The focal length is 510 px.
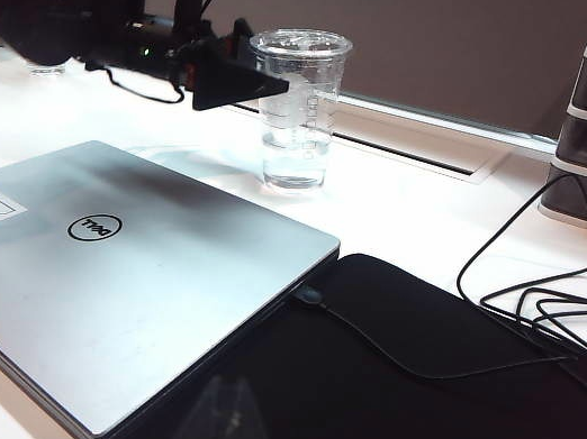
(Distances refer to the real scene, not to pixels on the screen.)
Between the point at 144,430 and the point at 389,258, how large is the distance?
0.235m

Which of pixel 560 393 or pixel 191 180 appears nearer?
pixel 560 393

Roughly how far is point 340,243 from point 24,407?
0.767 ft

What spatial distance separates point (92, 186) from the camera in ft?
1.506

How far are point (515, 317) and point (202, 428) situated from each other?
1.054 ft

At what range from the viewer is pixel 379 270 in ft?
1.292

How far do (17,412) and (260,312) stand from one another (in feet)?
0.471

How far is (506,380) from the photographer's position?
0.306m

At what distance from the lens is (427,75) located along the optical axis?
691 mm

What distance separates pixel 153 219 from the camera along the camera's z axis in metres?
0.415

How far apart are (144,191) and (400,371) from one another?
0.272 metres

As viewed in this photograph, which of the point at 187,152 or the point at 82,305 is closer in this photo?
the point at 82,305

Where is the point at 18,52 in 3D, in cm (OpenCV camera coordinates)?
(-22.9, -13.9, 41.7)

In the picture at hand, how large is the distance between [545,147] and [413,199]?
0.241 m

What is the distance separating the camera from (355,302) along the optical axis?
1.175 feet

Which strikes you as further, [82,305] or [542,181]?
[542,181]

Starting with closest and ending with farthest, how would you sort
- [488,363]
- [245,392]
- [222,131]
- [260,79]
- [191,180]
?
[245,392] → [488,363] → [260,79] → [191,180] → [222,131]

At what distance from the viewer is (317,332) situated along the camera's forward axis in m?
0.328

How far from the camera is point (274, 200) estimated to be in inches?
19.64

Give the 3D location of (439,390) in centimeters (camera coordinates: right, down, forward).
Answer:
(8.2, 9.6, 29.6)

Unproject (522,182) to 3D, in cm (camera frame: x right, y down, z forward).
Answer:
(24.7, -4.0, 56.1)

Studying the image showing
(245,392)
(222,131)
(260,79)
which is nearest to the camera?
(245,392)

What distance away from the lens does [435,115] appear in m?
0.708
